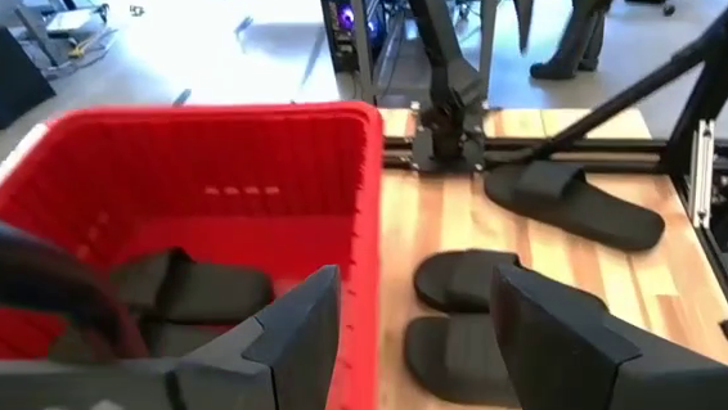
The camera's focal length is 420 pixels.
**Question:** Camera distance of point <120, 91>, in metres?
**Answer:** About 2.978 metres.

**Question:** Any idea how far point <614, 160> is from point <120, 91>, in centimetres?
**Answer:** Estimated: 321.1 centimetres.

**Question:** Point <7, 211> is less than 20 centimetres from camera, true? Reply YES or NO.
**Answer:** NO

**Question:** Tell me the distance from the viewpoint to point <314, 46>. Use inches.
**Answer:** I'd say 121.6 inches.

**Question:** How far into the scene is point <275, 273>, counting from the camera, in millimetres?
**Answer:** It's 617 millimetres away.

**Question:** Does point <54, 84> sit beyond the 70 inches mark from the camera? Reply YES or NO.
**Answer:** YES

